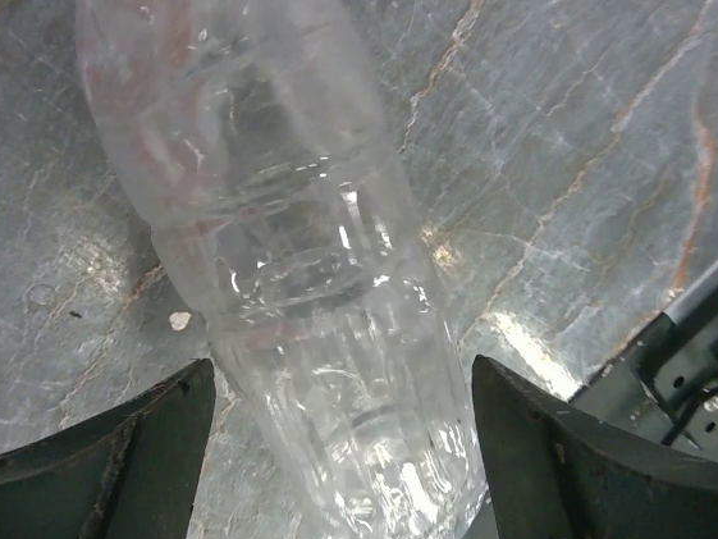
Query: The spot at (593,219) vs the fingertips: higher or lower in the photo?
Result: higher
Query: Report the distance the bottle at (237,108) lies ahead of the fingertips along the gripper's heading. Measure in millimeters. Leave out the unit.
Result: 47
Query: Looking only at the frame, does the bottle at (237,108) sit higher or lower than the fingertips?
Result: higher
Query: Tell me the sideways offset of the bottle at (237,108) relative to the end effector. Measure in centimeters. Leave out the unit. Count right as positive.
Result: -2.8
